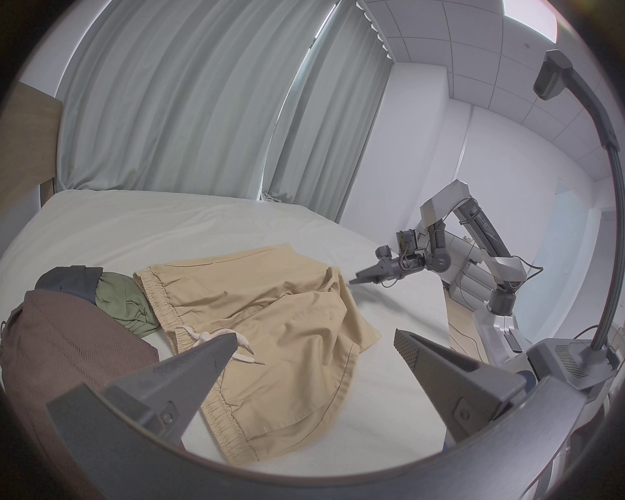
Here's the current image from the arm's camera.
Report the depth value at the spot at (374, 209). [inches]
84.6 inches
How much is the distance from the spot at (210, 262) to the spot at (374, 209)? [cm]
215.9 centimeters
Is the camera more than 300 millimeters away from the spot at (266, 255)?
Yes
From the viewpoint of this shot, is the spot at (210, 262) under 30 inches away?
Yes
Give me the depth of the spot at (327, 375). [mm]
218 millimeters
